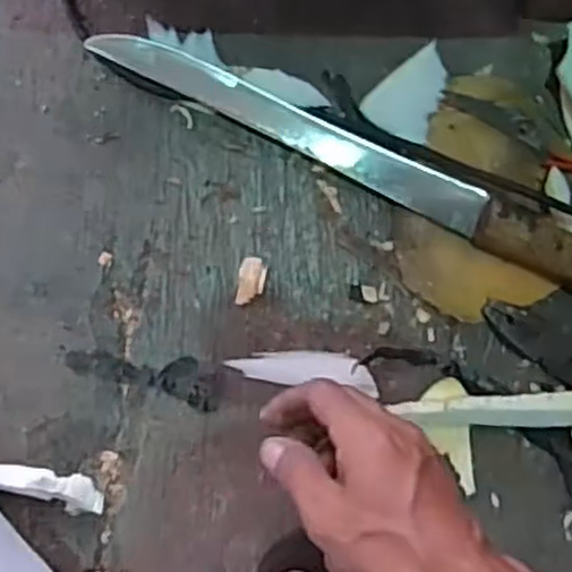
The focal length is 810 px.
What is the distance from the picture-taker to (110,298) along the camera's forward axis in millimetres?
562

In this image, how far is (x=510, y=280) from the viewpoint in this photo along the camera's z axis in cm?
56.1

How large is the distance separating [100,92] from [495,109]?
0.274 m

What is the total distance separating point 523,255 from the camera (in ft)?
1.739

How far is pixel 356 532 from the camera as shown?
39.7cm

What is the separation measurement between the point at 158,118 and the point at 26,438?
231 millimetres

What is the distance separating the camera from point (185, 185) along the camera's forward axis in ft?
1.836

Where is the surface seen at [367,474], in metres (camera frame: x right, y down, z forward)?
(0.041, 0.091, 0.407)

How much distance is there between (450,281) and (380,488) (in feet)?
0.659

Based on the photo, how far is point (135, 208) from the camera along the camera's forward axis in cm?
55.8

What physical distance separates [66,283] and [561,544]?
1.262 feet

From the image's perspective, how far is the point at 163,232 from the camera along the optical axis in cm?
56.0

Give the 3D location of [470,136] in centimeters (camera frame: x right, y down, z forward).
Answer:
(12.9, -10.5, 54.8)

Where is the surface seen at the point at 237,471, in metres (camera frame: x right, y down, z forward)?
(-0.032, 0.124, 0.566)

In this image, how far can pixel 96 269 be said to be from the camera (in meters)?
0.558

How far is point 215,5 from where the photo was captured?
562 mm

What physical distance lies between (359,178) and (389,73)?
80 mm
